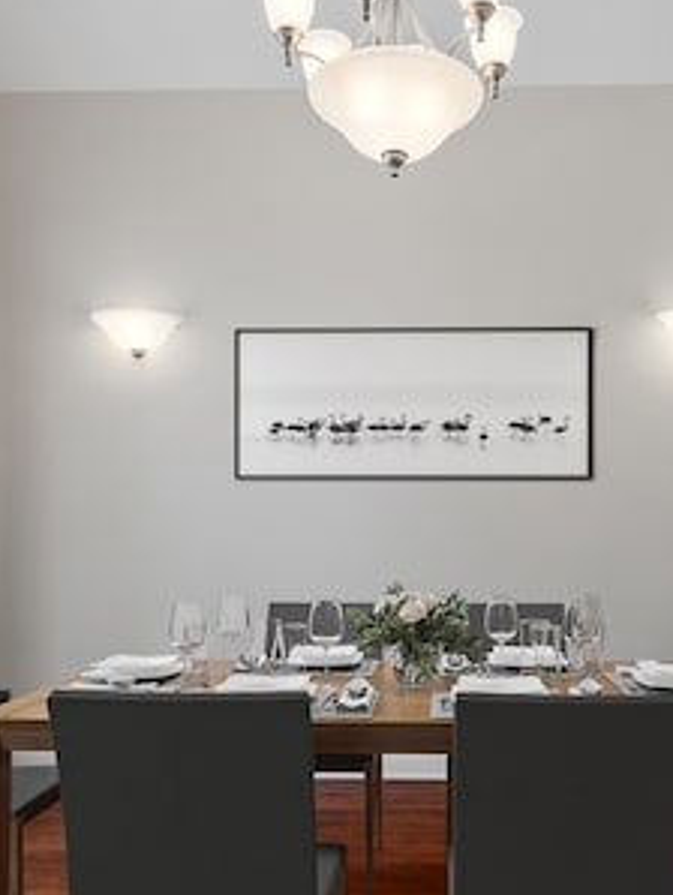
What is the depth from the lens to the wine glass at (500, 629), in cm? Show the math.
Edge pixels: (500, 600), (500, 663)
Actual size across the line of sight ≈ 17.3 cm
Apparent size = 663 − 600 = 63 px
Focal length ≈ 980 px
Depth = focal length × actual size ÷ apparent size = 980 × 17.3 ÷ 63 = 269.1 cm
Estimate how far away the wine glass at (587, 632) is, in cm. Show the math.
Edge pixels: (584, 593), (584, 671)
Actual size across the line of sight ≈ 20.3 cm
Apparent size = 671 − 593 = 78 px
Depth = focal length × actual size ÷ apparent size = 980 × 20.3 ÷ 78 = 255.1 cm
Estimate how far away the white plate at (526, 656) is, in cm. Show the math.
Edge pixels: (486, 657), (565, 658)
Actual size across the line of sight ≈ 21.5 cm
Apparent size = √((565 − 486)² + (658 − 657)²) = 79 px
Depth = focal length × actual size ÷ apparent size = 980 × 21.5 ÷ 79 = 266.7 cm
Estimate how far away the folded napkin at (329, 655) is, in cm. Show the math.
Edge pixels: (286, 656), (364, 657)
Actual size across the line of sight ≈ 21.6 cm
Apparent size = √((364 − 286)² + (657 − 656)²) = 78 px
Depth = focal length × actual size ÷ apparent size = 980 × 21.6 ÷ 78 = 271.4 cm
